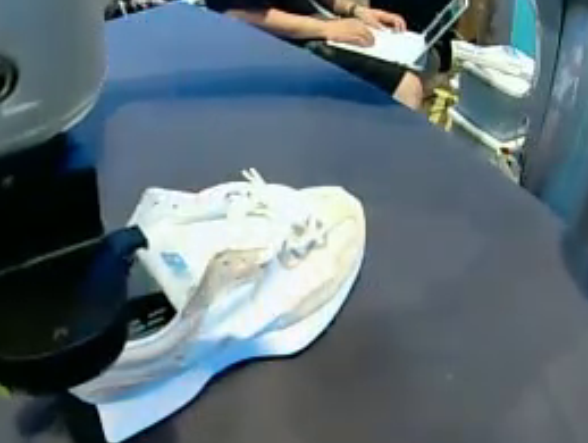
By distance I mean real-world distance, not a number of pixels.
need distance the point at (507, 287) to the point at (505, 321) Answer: Approximately 4.1 cm
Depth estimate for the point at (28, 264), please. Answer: Approximately 16.7 cm
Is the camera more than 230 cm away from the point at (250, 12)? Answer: No
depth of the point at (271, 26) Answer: Approximately 128.0 cm
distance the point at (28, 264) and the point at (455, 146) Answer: Approximately 55.2 cm
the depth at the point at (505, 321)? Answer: Approximately 40.0 cm
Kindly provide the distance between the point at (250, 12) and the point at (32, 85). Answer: Approximately 130.3 cm
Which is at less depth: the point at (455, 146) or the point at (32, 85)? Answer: The point at (32, 85)
